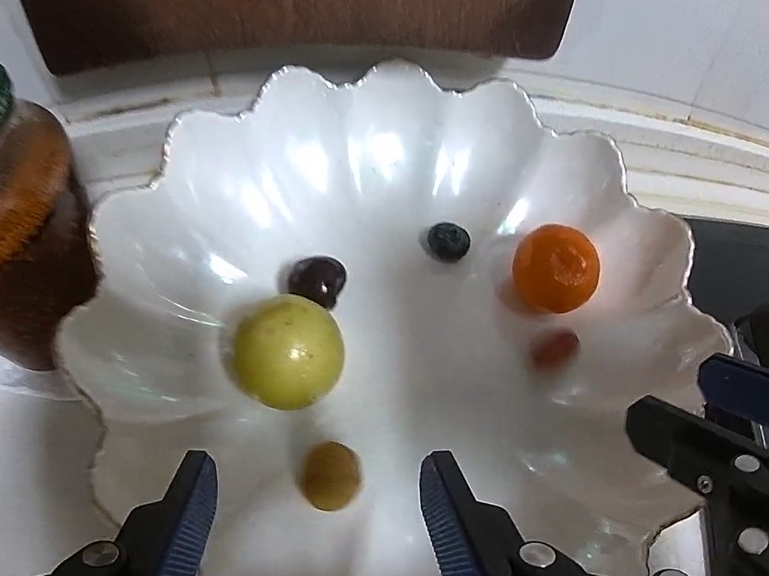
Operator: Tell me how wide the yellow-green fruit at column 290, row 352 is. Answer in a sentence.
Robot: That'd be about 4.4 cm.
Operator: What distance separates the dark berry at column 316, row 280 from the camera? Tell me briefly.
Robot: Close to 22.0 cm.
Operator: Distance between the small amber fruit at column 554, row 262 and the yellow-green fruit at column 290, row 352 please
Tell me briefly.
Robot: About 12.9 cm.
